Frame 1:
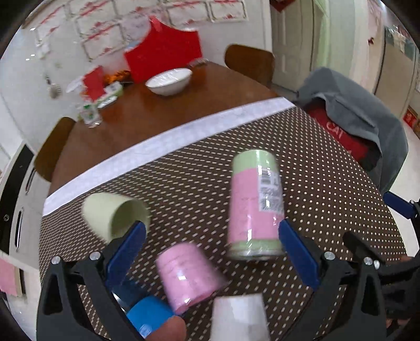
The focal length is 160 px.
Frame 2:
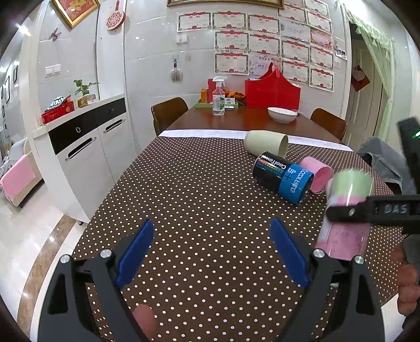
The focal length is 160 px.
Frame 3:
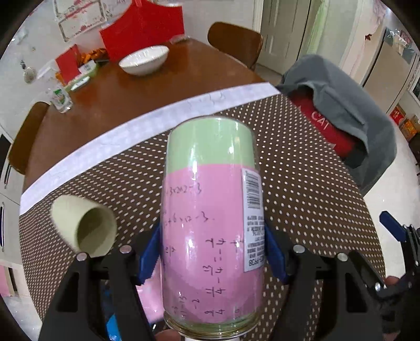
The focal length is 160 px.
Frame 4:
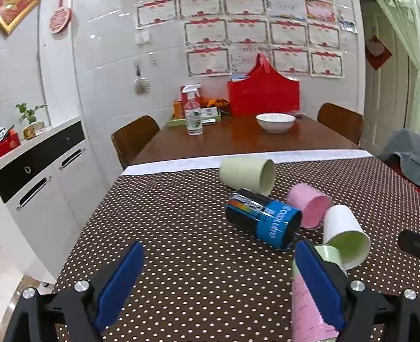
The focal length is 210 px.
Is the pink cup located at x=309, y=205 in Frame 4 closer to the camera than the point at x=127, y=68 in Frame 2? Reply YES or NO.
YES
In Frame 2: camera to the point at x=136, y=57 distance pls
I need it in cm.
104.3 cm
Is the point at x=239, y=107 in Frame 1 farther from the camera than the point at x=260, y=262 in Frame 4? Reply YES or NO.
YES
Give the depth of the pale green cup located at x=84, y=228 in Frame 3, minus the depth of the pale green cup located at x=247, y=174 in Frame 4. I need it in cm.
-21.6 cm
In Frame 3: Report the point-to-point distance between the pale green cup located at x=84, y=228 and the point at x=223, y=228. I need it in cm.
24.4 cm
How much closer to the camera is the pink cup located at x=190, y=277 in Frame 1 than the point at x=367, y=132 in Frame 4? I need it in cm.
184.3 cm
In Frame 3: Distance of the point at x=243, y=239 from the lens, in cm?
7.7 cm
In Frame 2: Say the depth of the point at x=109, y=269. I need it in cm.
5.7 cm
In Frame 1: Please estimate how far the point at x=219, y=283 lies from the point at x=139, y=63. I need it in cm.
94.2 cm
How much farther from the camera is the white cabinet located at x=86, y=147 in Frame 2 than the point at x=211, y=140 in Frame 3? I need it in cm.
78.6 cm
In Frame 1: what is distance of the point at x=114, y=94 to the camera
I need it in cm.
64.5 cm
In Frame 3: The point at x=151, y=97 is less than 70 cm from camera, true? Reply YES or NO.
YES
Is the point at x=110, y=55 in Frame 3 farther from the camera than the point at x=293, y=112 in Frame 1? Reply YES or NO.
YES
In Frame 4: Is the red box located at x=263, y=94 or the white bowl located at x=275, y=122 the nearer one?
the white bowl
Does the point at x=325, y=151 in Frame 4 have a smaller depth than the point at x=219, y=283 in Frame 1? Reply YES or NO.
NO
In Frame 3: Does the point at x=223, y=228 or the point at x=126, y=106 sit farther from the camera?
the point at x=126, y=106
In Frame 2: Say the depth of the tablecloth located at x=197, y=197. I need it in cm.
29.9 cm
